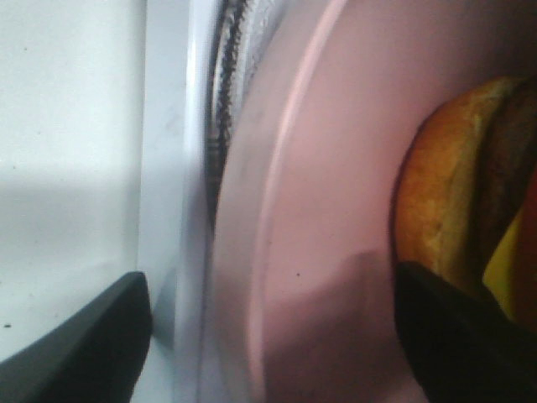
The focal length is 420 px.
In which direction and by how much should the end effector translate sideways to align with the pink plate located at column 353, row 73?
25 millimeters right
How far in front of the end effector tip, along its axis, is the pink plate?
23 millimeters
